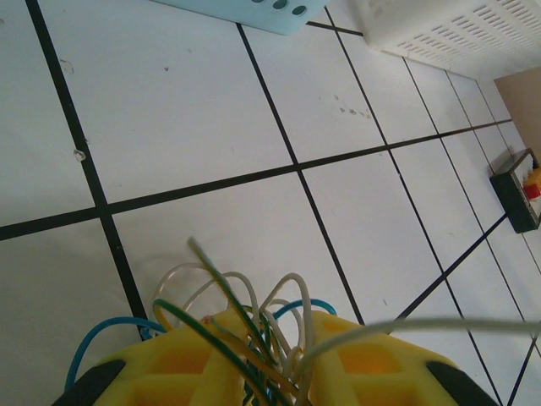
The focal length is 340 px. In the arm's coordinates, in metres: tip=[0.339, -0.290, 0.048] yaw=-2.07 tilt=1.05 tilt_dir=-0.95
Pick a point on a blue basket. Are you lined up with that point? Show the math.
Blue basket: pixel (275, 16)
Where the gripper would land, going straight down: (208, 334)
Offset right in the picture ≈ 0.016 m
Offset up in the picture ≈ 0.166 m
Picture right, in the arm's axes = (cos(yaw), sin(yaw)) = (cos(-2.07), sin(-2.07)) = (-0.479, -0.878)
Picture up, in the arm's axes = (-sin(yaw), cos(yaw)) = (0.878, -0.479)
Move = offset right × picture right + offset up × picture up = 0.016 × (-0.479, -0.878) + 0.166 × (0.878, -0.479) = (0.138, -0.094) m
Target = tip + move = (0.339, -0.290) + (0.138, -0.094) = (0.477, -0.384) m
Length of the move = √(0.138² + (-0.094)²) = 0.167 m
Lined up (within 0.02 m)? 0.167 ≥ 0.02, so no
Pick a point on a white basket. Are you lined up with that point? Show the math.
White basket: pixel (474, 38)
Where the gripper would land, going straight down: (208, 334)
Offset right in the picture ≈ 0.195 m
Offset up in the picture ≈ 0.238 m
Picture right, in the arm's axes = (cos(yaw), sin(yaw)) = (cos(-2.07), sin(-2.07)) = (-0.479, -0.878)
Picture up, in the arm's axes = (-sin(yaw), cos(yaw)) = (0.878, -0.479)
Move = offset right × picture right + offset up × picture up = 0.195 × (-0.479, -0.878) + 0.238 × (0.878, -0.479) = (0.116, -0.285) m
Target = tip + move = (0.339, -0.290) + (0.116, -0.285) = (0.455, -0.575) m
Length of the move = √(0.116² + (-0.285)²) = 0.308 m
Lined up (within 0.02 m)? 0.308 ≥ 0.02, so no
